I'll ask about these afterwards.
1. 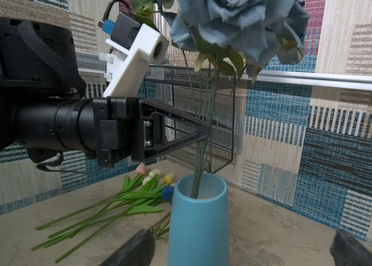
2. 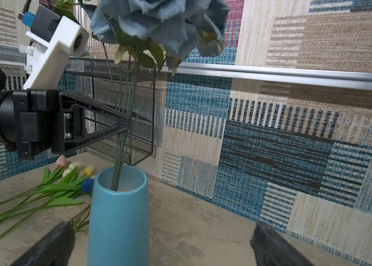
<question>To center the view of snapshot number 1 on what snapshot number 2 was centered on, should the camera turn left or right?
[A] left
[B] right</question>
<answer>B</answer>
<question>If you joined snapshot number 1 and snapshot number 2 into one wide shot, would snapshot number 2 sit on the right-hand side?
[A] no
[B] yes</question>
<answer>B</answer>
